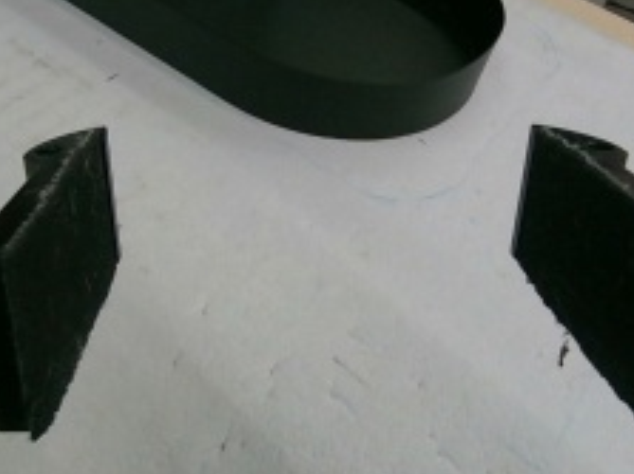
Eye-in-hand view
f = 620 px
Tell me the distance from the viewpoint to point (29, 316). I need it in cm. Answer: 7.6cm
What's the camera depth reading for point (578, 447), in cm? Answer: 19.0cm
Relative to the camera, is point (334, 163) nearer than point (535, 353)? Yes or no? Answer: no
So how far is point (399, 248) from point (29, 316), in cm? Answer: 16.1cm
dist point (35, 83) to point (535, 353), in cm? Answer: 21.2cm
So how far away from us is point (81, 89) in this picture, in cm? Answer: 24.1cm
